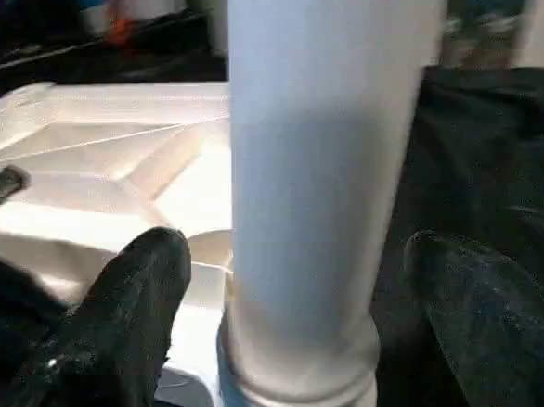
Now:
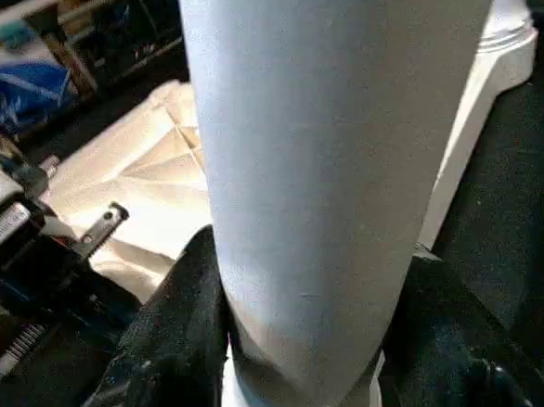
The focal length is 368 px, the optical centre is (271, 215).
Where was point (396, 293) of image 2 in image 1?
on the gripper
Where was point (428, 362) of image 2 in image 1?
on the gripper
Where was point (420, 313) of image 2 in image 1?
on the gripper
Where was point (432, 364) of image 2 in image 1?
on the gripper
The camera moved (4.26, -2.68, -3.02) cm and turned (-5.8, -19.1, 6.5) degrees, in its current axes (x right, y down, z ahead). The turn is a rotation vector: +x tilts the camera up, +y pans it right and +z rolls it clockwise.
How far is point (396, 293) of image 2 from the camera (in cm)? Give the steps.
In image 1: it moves with the camera, so can't triangulate
Estimated depth: about 6.8 cm
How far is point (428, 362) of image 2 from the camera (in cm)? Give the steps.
In image 1: it moves with the camera, so can't triangulate
Estimated depth: about 6.5 cm
